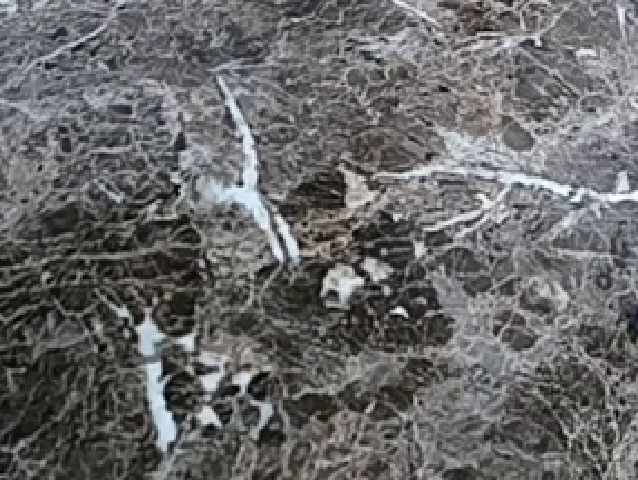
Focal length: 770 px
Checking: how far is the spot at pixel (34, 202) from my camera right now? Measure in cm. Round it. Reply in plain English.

Roughly 22 cm.

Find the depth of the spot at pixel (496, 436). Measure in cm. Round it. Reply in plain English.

Roughly 25 cm.

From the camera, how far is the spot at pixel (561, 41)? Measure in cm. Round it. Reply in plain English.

The camera is 35 cm from the spot at pixel (561, 41).

